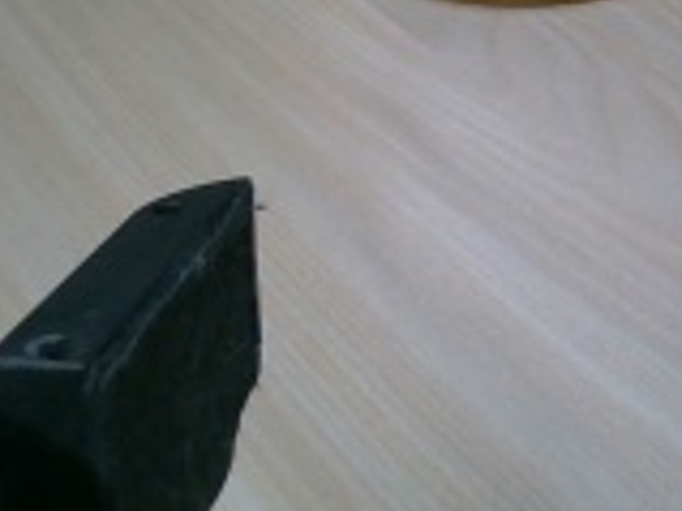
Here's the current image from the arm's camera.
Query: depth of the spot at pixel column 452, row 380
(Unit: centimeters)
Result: 19.9
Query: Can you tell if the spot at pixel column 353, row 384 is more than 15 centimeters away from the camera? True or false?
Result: true
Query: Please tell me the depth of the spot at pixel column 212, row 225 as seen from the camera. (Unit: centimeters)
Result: 9.0
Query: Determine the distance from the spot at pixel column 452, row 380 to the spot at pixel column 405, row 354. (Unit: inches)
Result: 0.5
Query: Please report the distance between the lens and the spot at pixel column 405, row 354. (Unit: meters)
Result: 0.204
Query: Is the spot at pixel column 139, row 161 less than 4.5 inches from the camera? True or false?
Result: false
